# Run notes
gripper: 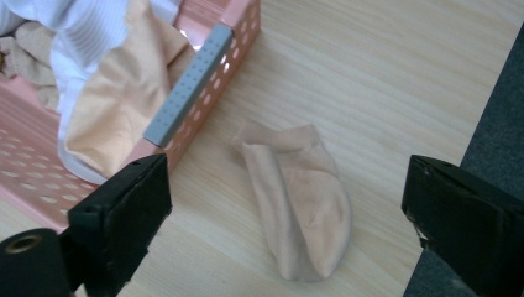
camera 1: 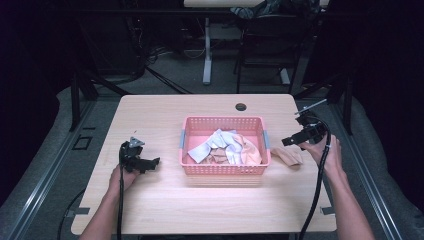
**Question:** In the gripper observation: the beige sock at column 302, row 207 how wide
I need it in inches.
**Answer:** Around 2.7 in

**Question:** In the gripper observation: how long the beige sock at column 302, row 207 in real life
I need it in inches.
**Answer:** Around 4.8 in

